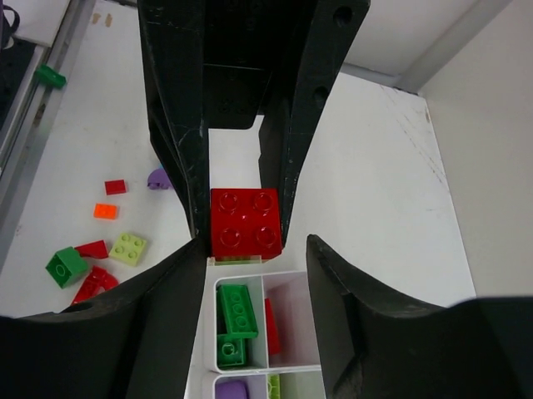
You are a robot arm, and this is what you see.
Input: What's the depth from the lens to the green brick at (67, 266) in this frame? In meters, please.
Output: Approximately 0.346 meters.
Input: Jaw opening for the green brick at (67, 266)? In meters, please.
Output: I'd put it at 0.038 meters.
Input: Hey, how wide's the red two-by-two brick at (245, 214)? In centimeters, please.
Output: Roughly 3.1 centimeters.
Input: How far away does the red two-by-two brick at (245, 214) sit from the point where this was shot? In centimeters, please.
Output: Close to 15.2 centimeters.
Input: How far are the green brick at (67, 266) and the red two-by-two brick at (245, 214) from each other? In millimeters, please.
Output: About 287 millimeters.
